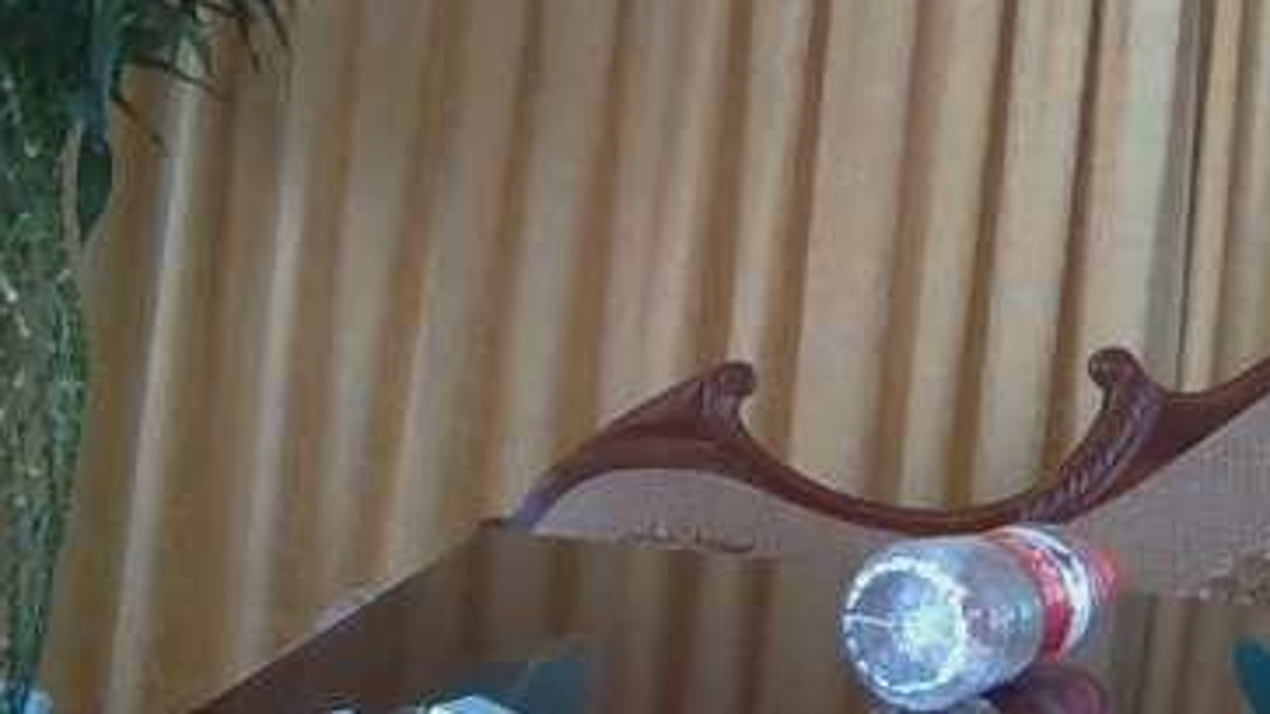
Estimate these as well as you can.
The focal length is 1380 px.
lens-to-bottle located at <956, 614> distance: 20.0 in
object width the bottle located at <956, 614>: 2.3 in
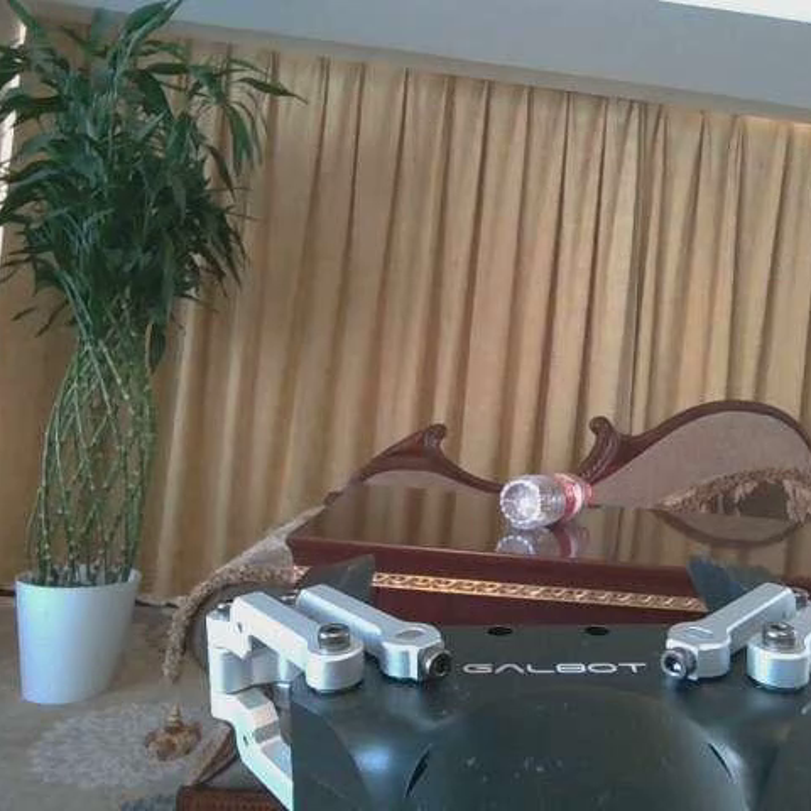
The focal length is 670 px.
lens-to-bottle located at <536, 502> distance: 29.9 in
